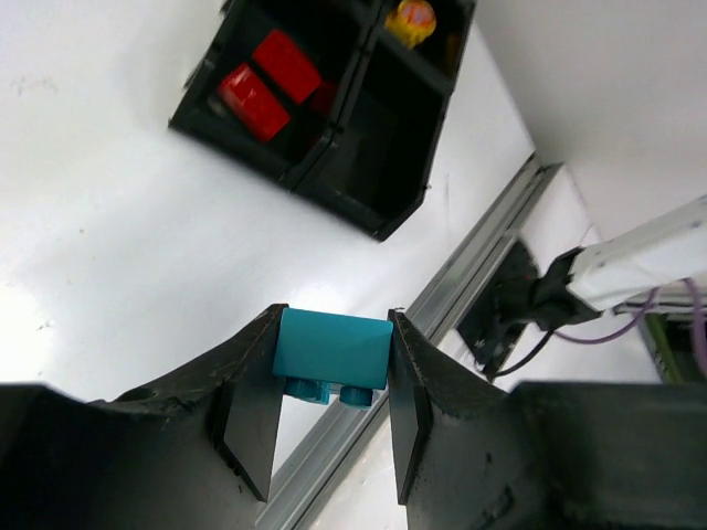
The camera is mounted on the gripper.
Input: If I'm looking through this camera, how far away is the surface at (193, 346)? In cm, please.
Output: 38.4 cm
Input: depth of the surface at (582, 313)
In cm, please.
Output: 50.4 cm
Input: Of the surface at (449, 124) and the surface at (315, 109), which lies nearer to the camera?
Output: the surface at (315, 109)
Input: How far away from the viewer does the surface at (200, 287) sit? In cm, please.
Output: 39.0 cm
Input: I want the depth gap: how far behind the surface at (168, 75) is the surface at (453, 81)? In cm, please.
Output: 10.4 cm
